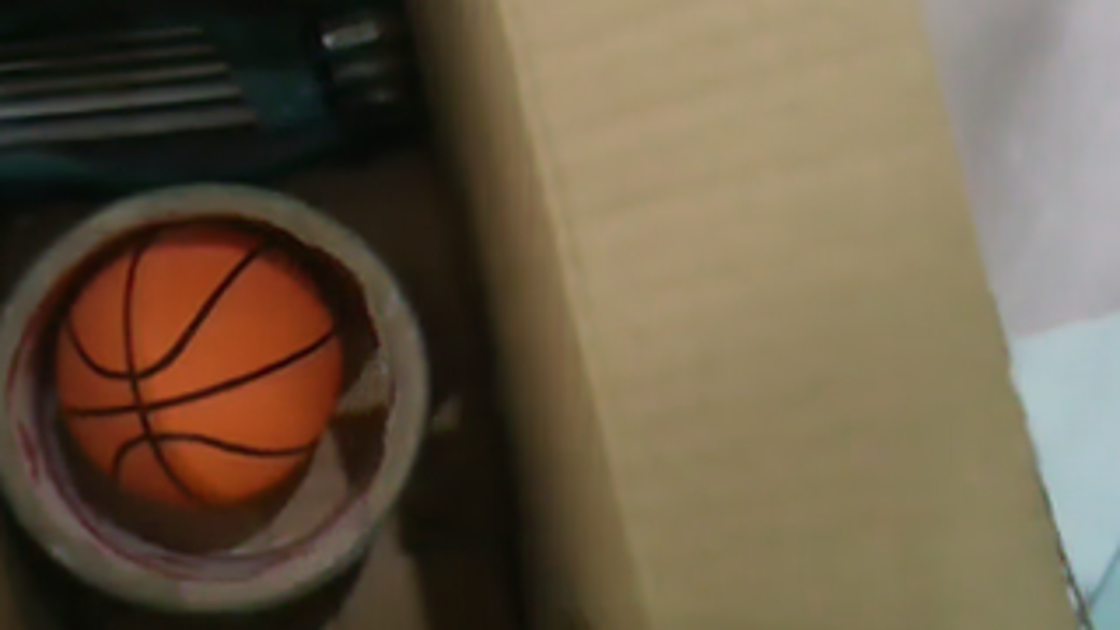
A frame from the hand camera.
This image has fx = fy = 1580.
Question: Which way does the orange ball travel if it's shoved outward, away from the photo's middle, left or right?
Answer: left

Question: Does the orange ball appear somewhere other than left of the photo's centre?
Answer: no

